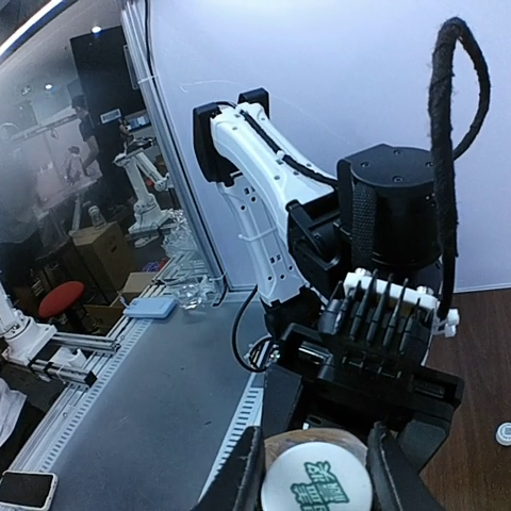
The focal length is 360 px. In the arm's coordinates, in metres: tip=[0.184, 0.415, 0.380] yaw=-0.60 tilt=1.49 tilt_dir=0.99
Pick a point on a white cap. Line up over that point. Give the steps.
White cap: pixel (315, 473)
Going straight down, the gripper lands at: (315, 446)
Offset right in the image ≈ 0.002 m
Offset up in the image ≈ -0.013 m
Image right, in the arm's axes = (cos(yaw), sin(yaw)) = (cos(-0.60), sin(-0.60)) = (0.825, -0.565)
Image up, in the arm's axes = (-sin(yaw), cos(yaw)) = (0.565, 0.825)
Move = offset right * image right + offset up * image up = 0.002 * (0.825, -0.565) + (-0.013) * (0.565, 0.825) = (-0.006, -0.012) m
New position = tip + move = (0.184, 0.415) + (-0.006, -0.012) = (0.178, 0.403) m
Length of the move = sqrt((-0.006)^2 + (-0.012)^2) = 0.013 m
Lined up already (within 0.02 m)? 0.013 < 0.02, so yes
